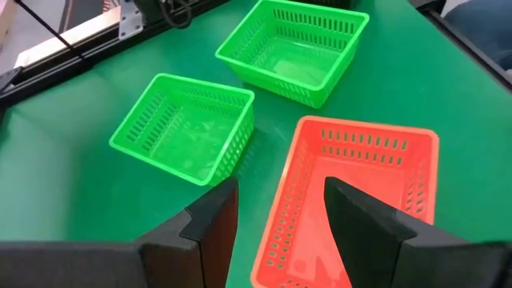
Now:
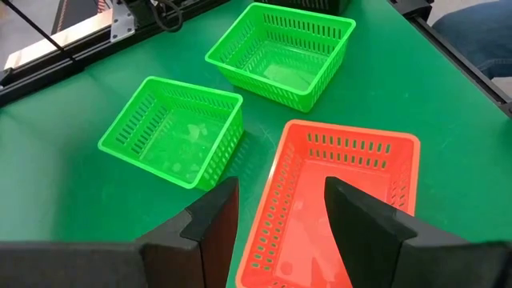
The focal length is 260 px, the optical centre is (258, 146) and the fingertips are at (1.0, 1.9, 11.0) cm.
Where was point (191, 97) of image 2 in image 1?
[201, 93]
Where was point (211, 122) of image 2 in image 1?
[222, 119]
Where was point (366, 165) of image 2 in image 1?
[380, 161]
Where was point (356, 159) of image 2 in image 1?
[370, 156]
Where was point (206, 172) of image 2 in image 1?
[218, 170]
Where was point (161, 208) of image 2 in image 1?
[172, 205]
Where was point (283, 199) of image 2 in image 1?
[296, 196]
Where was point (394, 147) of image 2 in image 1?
[411, 143]
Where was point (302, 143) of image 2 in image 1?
[315, 140]
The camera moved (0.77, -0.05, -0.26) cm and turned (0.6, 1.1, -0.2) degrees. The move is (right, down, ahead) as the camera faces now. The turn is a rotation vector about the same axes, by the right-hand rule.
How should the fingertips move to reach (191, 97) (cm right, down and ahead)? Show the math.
Match in image 1: (201, 93)
Lens distortion: small
Corrected for the turn = (201, 93) rotated by (-0.6, -1.1, 0.2) degrees = (196, 95)
Disparity in x = 196 − 191 = 5 px, too small to triangulate
Estimated depth ≈ 32.7 cm
Right of the camera = (x − centre x) × depth / focal length = (191 − 258) × 32.7 / 260 = -8.4 cm
Down from the camera = (y − centre y) × depth / focal length = (97 − 146) × 32.7 / 260 = -6.2 cm
From the fingertips = (right, down, depth) − fingertips = (-8.4, -6.2, 32.7) − (1.0, 1.9, 11.0) = (-9.4, -8.1, 21.7) cm
Would closing now pinch that exact spot? no
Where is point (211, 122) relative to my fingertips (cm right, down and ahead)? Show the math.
Match in image 1: (222, 119)
Lens distortion: small
Corrected for the turn = (222, 119) rotated by (-0.6, -1.1, 0.2) degrees = (217, 122)
Disparity in x = 217 − 211 = 6 px, too small to triangulate
Estimated depth ≈ 34.4 cm
Right of the camera = (x − centre x) × depth / focal length = (211 − 258) × 34.4 / 260 = -6.2 cm
Down from the camera = (y − centre y) × depth / focal length = (122 − 146) × 34.4 / 260 = -3.2 cm
From the fingertips = (right, down, depth) − fingertips = (-6.2, -3.2, 34.4) − (1.0, 1.9, 11.0) = (-7.2, -5.1, 23.4) cm
Would closing now pinch that exact spot? no
